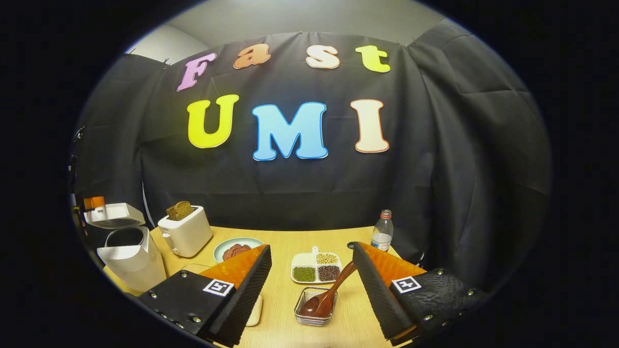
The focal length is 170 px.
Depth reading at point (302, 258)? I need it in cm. 45.9
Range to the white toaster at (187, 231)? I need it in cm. 43.0
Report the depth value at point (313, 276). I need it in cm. 37.0
